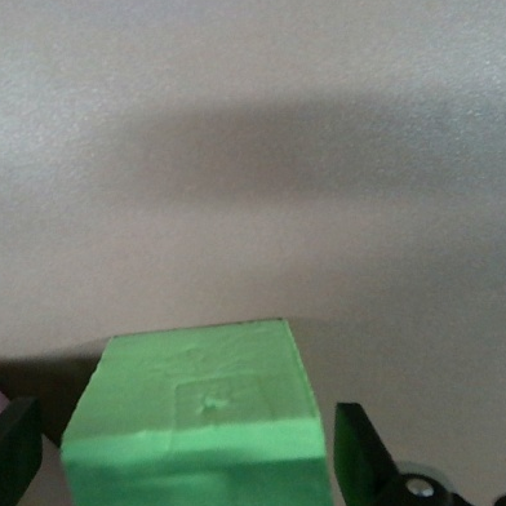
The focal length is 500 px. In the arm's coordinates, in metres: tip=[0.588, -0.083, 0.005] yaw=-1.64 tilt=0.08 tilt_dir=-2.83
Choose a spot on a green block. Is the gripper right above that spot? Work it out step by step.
Green block: at (204, 427)
Spot straight below the gripper: (188, 428)
Offset right in the picture ≈ 0.006 m
Offset up in the picture ≈ 0.028 m
Picture right, in the arm's axes = (cos(yaw), sin(yaw)) = (cos(-1.64), sin(-1.64)) = (-0.069, -0.998)
Picture up, in the arm's axes = (-sin(yaw), cos(yaw)) = (0.998, -0.069)
Move = offset right × picture right + offset up × picture up = 0.006 × (-0.069, -0.998) + 0.028 × (0.998, -0.069) = (0.028, -0.008) m
New position = tip + move = (0.588, -0.083) + (0.028, -0.008) = (0.616, -0.091) m
Distance to move = √(0.028² + (-0.008)²) = 0.029 m
Lined up (within 0.02 m)? 0.029 ≥ 0.02, so no
